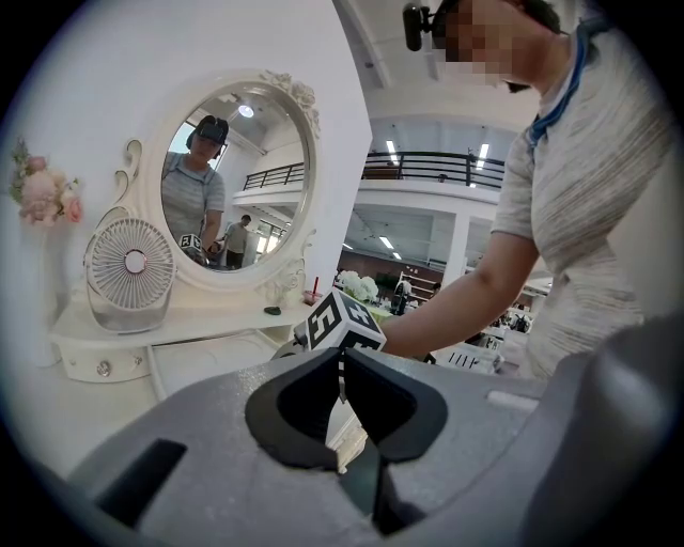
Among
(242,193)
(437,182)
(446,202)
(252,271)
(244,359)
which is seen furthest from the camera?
(437,182)

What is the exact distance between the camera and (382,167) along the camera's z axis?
3051mm

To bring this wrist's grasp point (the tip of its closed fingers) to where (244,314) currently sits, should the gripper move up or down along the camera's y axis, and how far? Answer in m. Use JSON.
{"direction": "down", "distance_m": 0.071}

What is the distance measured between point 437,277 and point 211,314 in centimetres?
463.3

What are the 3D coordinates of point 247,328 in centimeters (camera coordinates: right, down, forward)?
(-23.3, 14.2, 35.0)

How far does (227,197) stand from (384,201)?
2833 mm

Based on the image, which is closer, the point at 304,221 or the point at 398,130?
the point at 304,221

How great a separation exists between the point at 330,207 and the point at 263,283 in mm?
494

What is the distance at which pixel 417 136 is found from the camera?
3.125 m

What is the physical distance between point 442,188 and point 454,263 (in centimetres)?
123.7

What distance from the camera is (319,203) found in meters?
0.611

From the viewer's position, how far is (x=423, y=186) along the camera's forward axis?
7.767ft

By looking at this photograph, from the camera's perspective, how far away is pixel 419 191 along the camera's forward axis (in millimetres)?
2415

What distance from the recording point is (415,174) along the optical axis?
8.973 ft

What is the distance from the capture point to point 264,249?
509mm

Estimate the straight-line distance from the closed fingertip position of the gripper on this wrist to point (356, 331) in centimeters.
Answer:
4.1

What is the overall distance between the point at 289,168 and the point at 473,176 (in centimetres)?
349.2

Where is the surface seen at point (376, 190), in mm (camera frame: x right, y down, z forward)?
(645, -1520, 2836)

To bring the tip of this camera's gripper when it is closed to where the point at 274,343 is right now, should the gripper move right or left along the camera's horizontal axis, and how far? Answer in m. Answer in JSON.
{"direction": "left", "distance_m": 0.164}

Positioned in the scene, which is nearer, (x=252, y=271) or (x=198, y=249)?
(x=198, y=249)

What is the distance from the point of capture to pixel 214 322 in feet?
1.019

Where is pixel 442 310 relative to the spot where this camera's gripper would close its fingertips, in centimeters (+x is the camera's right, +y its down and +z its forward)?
(14.4, 0.7, 10.8)

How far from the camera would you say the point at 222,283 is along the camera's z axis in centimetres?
37.2

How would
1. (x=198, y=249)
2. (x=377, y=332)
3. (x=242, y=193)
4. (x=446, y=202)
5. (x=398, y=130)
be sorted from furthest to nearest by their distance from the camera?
(x=398, y=130), (x=446, y=202), (x=242, y=193), (x=198, y=249), (x=377, y=332)

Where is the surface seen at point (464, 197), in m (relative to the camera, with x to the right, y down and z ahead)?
(1.923, -1.168, 2.067)

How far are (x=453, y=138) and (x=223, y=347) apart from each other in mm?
5096

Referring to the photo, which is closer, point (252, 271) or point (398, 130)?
point (252, 271)
